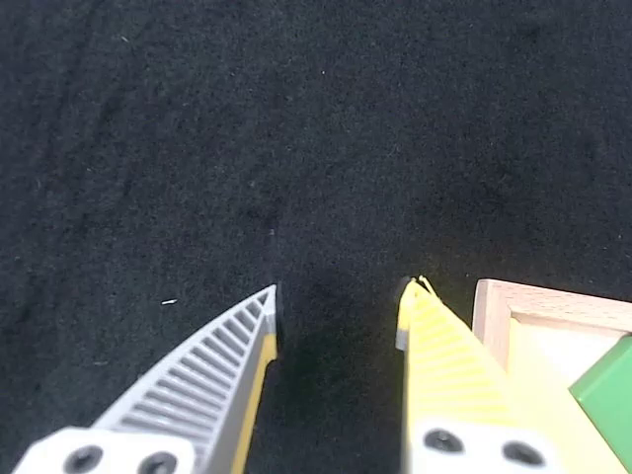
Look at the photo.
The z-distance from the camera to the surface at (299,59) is 16.6 centimetres.
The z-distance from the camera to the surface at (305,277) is 15.3 centimetres.
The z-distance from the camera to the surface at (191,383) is 9.2 centimetres.
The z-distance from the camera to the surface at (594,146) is 17.6 centimetres.
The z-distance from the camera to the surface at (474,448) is 7.2 centimetres.
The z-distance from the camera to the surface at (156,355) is 14.3 centimetres.
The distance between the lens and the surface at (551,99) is 17.7 centimetres.
